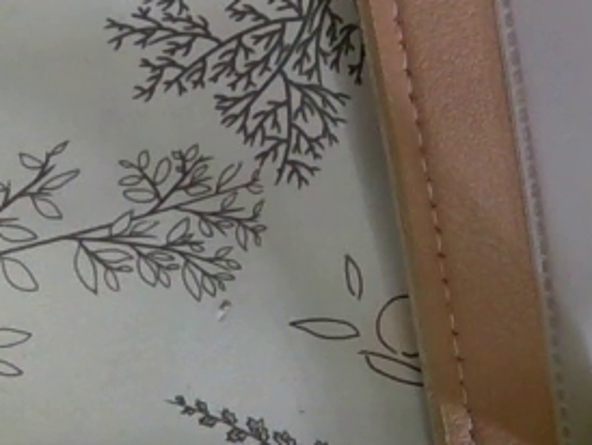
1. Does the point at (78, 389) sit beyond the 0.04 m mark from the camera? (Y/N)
Y
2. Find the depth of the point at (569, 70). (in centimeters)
roughly 9.9 cm
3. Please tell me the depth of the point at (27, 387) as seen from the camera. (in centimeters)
roughly 9.7 cm
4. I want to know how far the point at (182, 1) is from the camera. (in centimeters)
roughly 9.8 cm
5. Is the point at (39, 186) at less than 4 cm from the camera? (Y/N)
N
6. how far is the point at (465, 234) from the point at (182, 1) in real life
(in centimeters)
roughly 4.2 cm
